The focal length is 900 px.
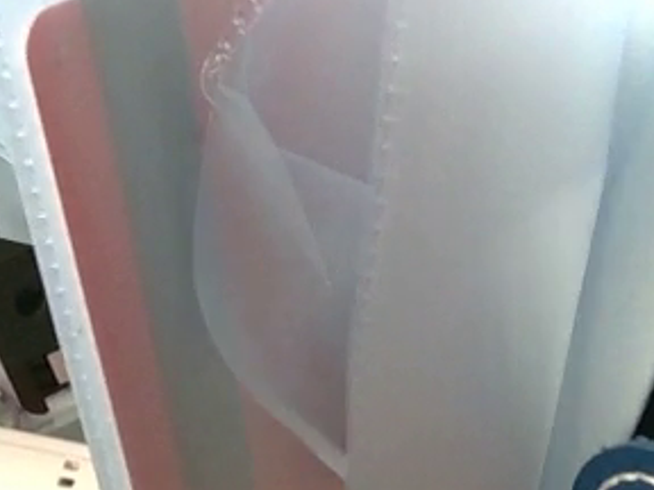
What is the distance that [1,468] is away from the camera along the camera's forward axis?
445 millimetres

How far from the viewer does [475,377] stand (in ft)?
0.284

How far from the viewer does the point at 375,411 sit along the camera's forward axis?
0.270 ft

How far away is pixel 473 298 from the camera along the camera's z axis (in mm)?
82

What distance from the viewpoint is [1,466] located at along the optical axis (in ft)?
1.461
